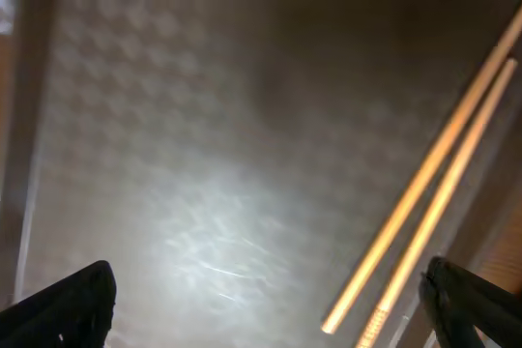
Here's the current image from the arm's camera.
Question: Calculate the tool-frame translation, excluding approach, that aligns the gripper with the chopstick @ (477, 88). Use inches.
Answer: Right: 4.9 inches, up: 1.6 inches.

Question: Along the approach vector, what's the offset from the TCP to the chopstick @ (477, 88)? Use inches.
Answer: 4.5 inches.

